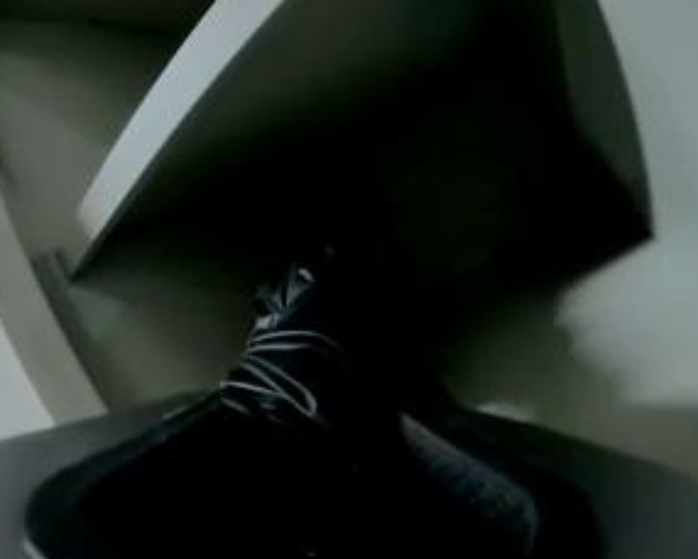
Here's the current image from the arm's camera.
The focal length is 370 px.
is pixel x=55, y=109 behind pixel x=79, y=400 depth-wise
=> yes
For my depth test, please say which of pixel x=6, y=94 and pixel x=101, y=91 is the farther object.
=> pixel x=101, y=91
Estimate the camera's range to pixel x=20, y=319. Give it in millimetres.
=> 148 mm
